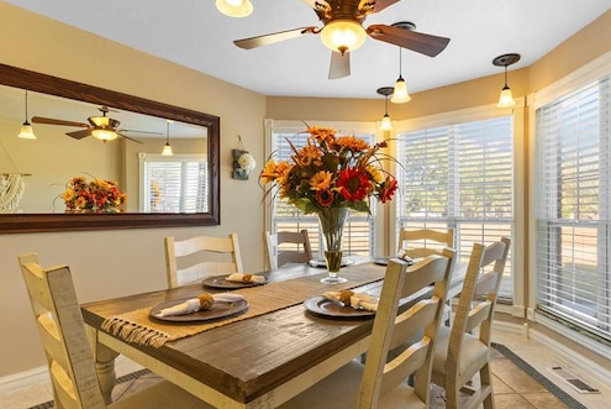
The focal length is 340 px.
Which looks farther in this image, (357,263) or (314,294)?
(357,263)

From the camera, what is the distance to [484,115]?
3.19 m

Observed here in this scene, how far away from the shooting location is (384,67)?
301cm

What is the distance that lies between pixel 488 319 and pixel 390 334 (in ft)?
3.38

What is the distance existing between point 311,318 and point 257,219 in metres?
2.62

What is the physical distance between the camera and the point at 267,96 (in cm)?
390

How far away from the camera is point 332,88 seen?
142 inches

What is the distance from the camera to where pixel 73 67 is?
2543mm

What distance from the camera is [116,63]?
2756 millimetres

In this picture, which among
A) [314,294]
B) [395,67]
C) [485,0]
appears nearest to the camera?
[314,294]

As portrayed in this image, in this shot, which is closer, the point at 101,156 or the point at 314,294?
the point at 314,294

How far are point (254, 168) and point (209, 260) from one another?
107 centimetres

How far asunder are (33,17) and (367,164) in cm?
243

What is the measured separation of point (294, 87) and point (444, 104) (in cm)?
157

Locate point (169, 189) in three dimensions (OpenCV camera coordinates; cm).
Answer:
(-118, -13, 309)

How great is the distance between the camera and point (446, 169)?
11.4 ft

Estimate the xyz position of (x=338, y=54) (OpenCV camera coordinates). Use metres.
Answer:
(0.19, -0.82, 1.91)

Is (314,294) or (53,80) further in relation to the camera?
(53,80)

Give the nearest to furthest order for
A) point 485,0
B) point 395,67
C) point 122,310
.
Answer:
point 122,310 < point 485,0 < point 395,67

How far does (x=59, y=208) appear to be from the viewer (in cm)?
247

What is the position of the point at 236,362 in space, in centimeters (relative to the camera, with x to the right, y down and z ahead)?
(-18, 41, 89)

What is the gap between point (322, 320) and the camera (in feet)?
3.93

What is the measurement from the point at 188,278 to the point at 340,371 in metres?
0.98
